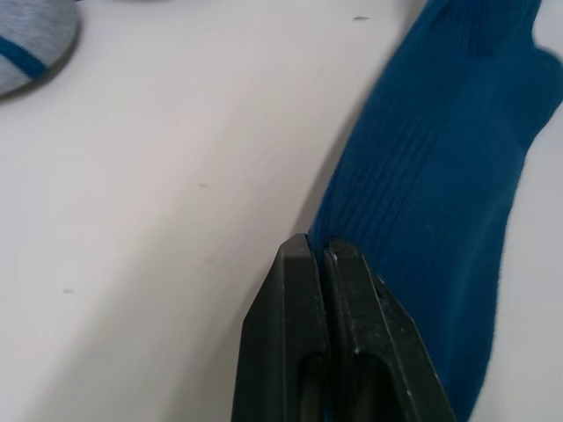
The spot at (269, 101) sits 14 centimetres from the camera.
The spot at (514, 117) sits 14 centimetres from the camera.
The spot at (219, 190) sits 12 centimetres from the camera.
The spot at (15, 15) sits 14 centimetres from the camera.
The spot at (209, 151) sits 13 centimetres from the camera.
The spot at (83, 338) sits 10 centimetres from the camera.
